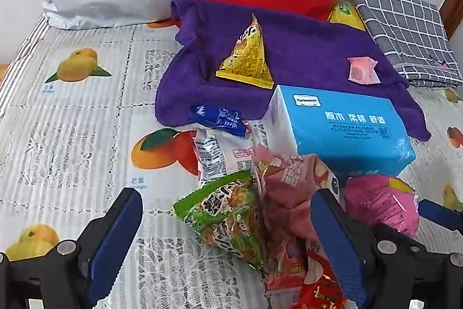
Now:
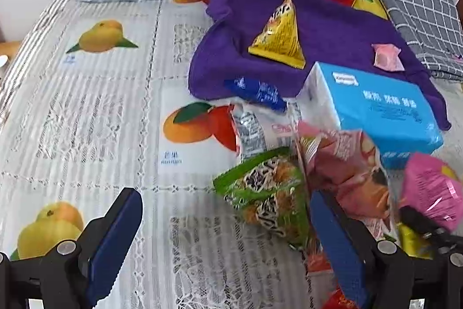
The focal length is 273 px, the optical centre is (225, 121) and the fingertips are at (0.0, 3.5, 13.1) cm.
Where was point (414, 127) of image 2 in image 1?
[381, 144]
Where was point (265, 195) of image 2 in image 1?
[220, 219]
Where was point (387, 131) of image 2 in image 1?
[350, 151]
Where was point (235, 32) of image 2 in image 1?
[201, 57]
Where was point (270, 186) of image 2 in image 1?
[226, 210]
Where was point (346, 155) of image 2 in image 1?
[295, 181]
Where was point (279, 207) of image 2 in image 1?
[231, 231]
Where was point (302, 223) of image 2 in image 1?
[255, 245]
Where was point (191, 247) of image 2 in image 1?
[155, 266]
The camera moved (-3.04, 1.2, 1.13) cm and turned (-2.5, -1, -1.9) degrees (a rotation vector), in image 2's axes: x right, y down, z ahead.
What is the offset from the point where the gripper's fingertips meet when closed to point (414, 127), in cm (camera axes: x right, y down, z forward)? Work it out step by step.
Match in image 1: (381, 144)
Lens distortion: too large to triangulate
Estimated depth ≈ 22.2 cm
Right of the camera ≈ 18.6 cm
Down from the camera ≈ 0.6 cm
From the fingertips = (right, down, depth) - fingertips = (18.6, 0.6, 22.2) - (0.0, 3.5, 13.1) = (18.6, -2.9, 9.1) cm
Would the fingertips close on that exact spot? no
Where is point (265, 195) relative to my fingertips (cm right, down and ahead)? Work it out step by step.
Match in image 1: (220, 219)
Lens distortion: small
Corrected for the turn = (220, 219) rotated by (2.5, 1, 1.9) degrees = (222, 206)
Disparity in x = 222 - 265 = -43 px
Pixels from centre = 222 - 225 = -3 px
Depth = (focal length · move right - pixels from centre · move ahead) / disparity = (273 · (-3.04) - (-3) · 1.13) / (-43) = (-829.92 - (-3.39)) / (-43) = -826.53 / (-43) = 19.2 cm
Right of the camera ≈ 2.9 cm
Down from the camera ≈ 5.4 cm
From the fingertips = (right, down, depth) - fingertips = (2.9, 5.4, 19.2) - (0.0, 3.5, 13.1) = (2.9, 1.9, 6.1) cm
Would the fingertips close on that exact spot? no
